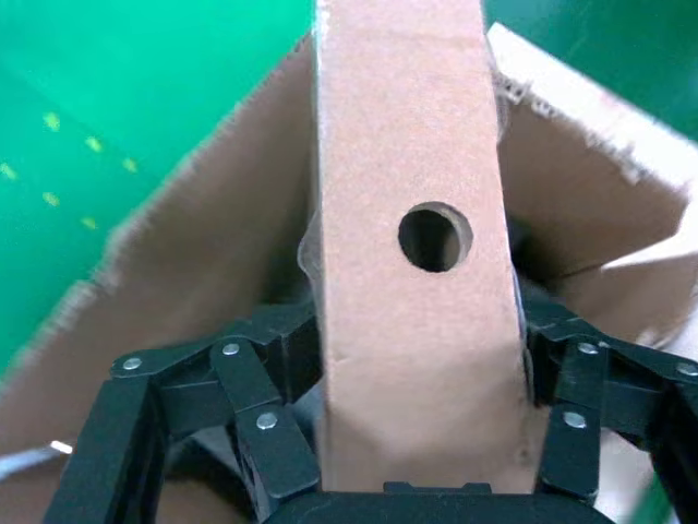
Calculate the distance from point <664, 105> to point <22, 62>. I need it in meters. approx 0.736 m
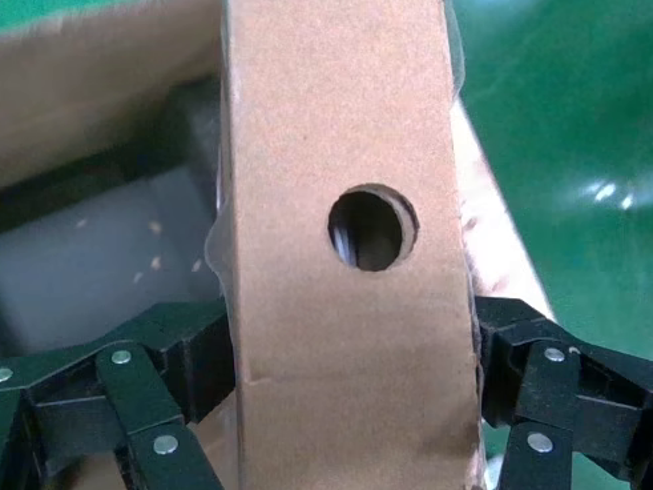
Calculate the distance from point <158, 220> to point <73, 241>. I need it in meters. approx 0.082 m
